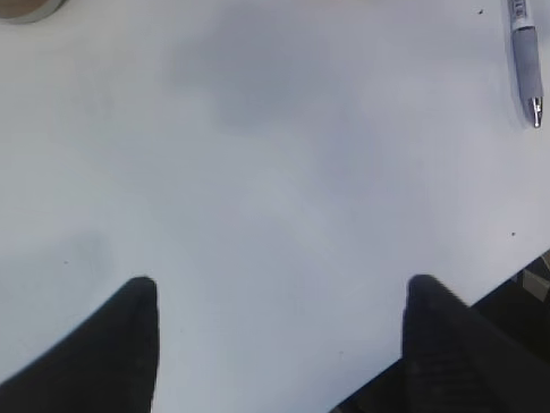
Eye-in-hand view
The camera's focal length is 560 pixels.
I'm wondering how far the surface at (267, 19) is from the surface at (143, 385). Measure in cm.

My estimate is 23.3 cm.

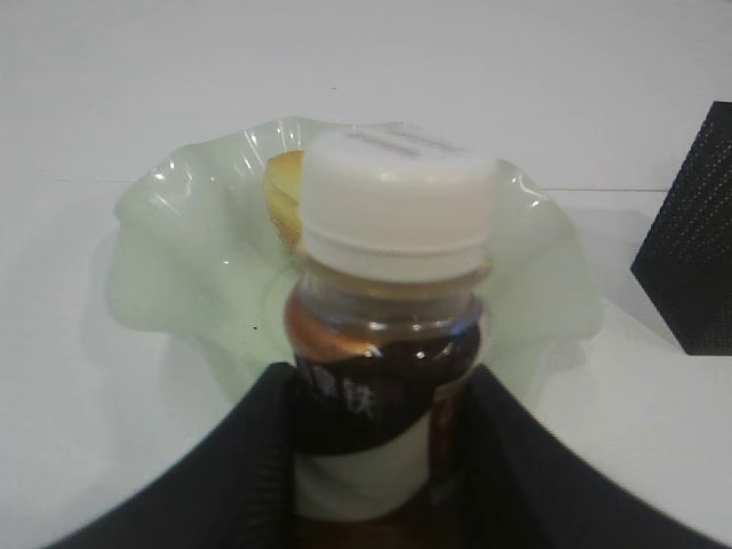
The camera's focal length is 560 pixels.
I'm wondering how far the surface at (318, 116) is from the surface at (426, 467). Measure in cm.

My estimate is 40.6 cm.

